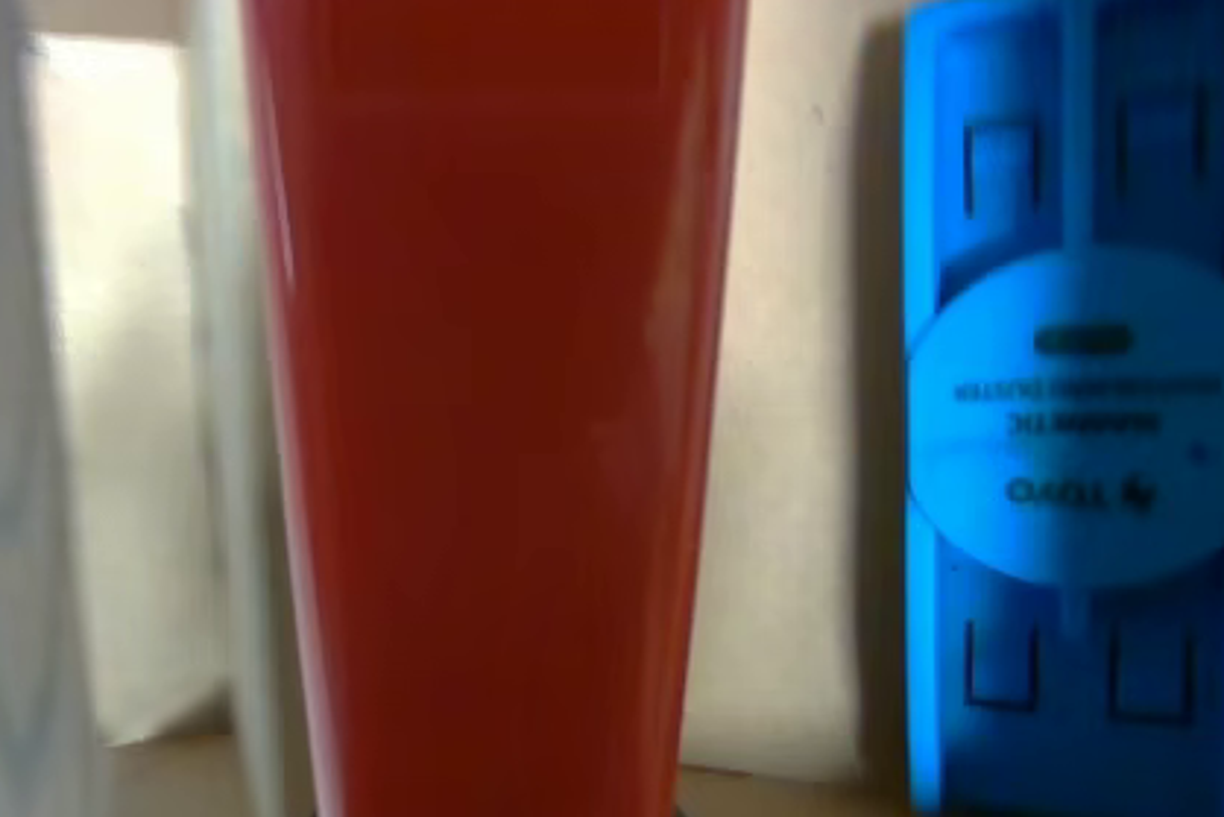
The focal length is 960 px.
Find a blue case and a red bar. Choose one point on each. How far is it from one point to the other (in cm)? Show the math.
Blue case: at (1099, 98), depth: about 14.6 cm
Red bar: at (502, 118), depth: about 4.8 cm
Gap across the image: about 10.5 cm
Depth gap = 14.6 - 4.8 = 9.8 cm
Distance = sqrt(gap across the image^2 + depth gap^2) = sqrt(10.5^2 + 9.8^2) = 14.4 cm
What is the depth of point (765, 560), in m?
0.202
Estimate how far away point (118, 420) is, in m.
0.265
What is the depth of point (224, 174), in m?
0.259
